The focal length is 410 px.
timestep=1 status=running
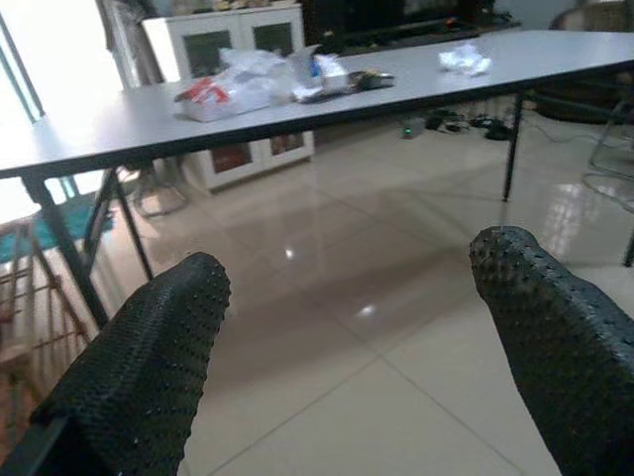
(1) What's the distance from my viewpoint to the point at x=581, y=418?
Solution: 6.4 cm
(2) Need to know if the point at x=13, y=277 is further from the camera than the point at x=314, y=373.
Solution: no
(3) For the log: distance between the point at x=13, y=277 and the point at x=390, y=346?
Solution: 85.6 cm
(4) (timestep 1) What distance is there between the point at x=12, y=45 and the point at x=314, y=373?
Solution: 175.6 cm
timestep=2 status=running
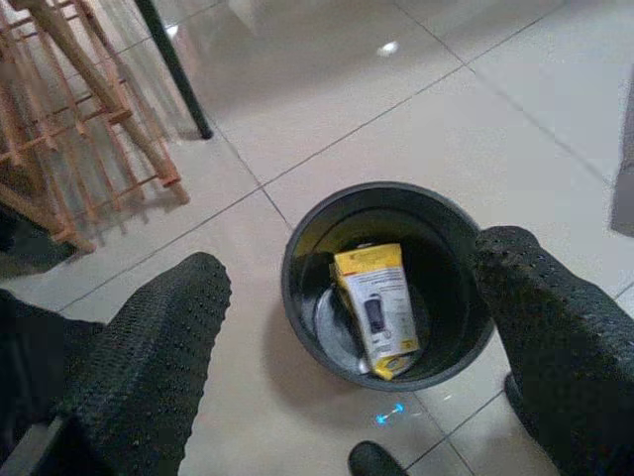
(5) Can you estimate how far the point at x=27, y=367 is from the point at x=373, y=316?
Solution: 43.6 cm
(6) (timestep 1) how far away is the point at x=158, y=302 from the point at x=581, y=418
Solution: 7.3 cm
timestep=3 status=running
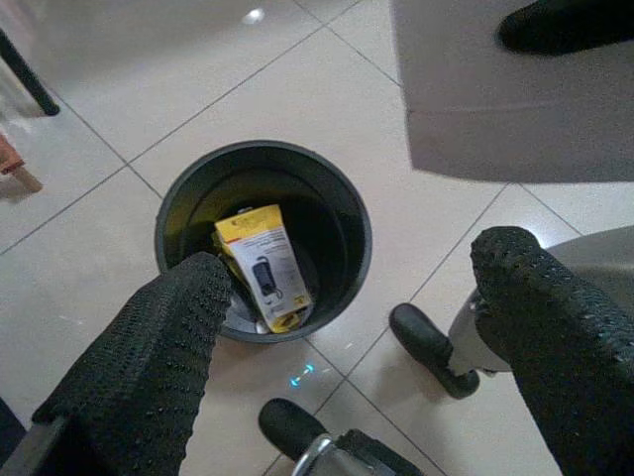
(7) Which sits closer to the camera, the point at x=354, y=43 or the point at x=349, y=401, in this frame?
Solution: the point at x=349, y=401
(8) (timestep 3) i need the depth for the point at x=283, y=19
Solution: 84.2 cm
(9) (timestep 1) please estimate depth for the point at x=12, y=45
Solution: 159.6 cm
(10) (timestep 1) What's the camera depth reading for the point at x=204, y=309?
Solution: 8.5 cm
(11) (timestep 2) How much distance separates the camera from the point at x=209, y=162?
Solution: 77.9 cm
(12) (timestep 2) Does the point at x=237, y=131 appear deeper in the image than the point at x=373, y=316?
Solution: yes
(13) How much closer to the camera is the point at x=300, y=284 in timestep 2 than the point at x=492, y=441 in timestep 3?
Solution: 10.6 cm
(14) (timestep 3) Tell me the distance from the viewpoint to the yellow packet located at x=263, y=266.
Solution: 59.9 cm
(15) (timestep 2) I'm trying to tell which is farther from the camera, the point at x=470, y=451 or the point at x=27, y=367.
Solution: the point at x=470, y=451
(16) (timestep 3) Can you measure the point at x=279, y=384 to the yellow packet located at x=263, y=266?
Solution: 18.6 cm
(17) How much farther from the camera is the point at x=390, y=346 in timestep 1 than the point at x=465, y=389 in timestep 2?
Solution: 44.8 cm
